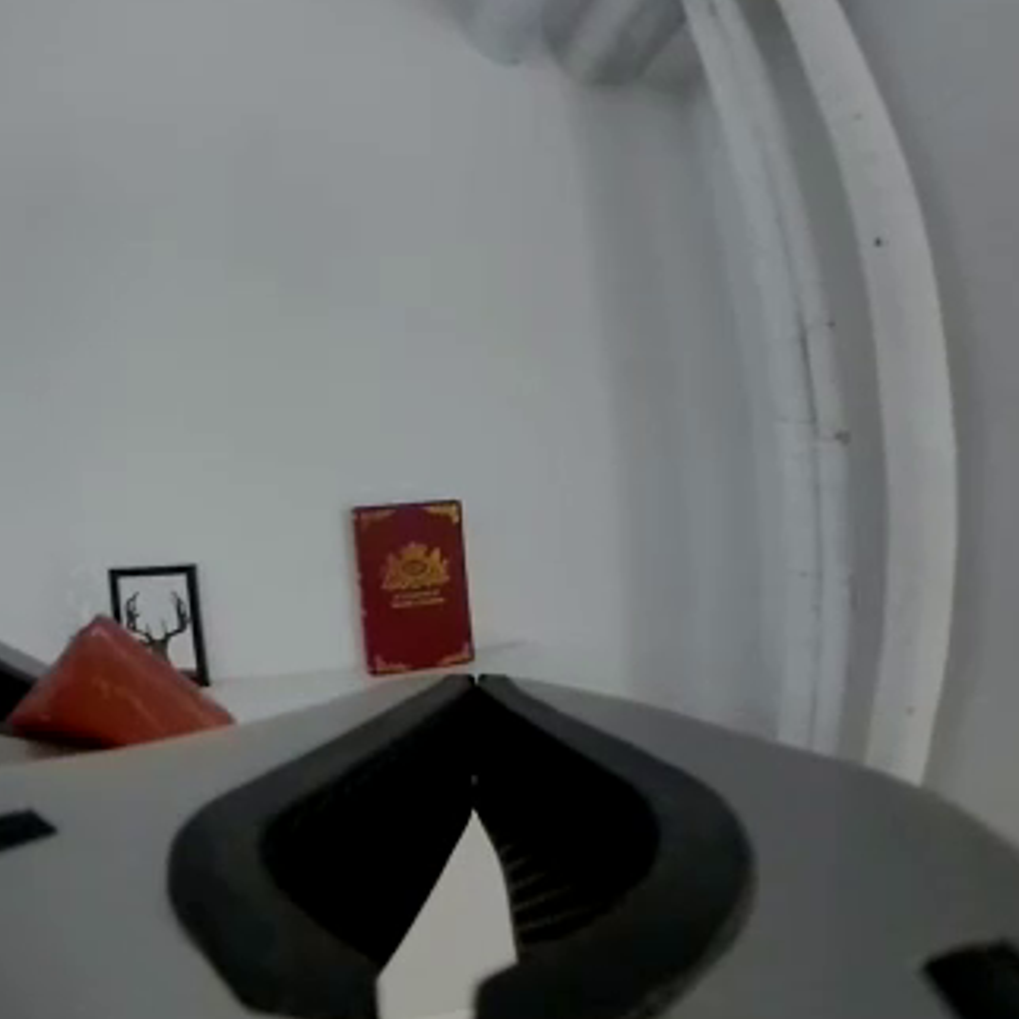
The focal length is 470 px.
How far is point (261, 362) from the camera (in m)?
0.752
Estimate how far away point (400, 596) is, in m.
0.740
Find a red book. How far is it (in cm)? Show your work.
Pixel: (406, 552)
Edge pixels: (362, 592), (466, 583)
Span in pixels = √((466 - 362)² + (592 - 583)²) = 104 px
True span ≈ 16.9 cm
Distance from the camera = focal length × true span / span in pixels = 470 × 16.9 / 104 = 76.4 cm
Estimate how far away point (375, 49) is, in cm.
83.4
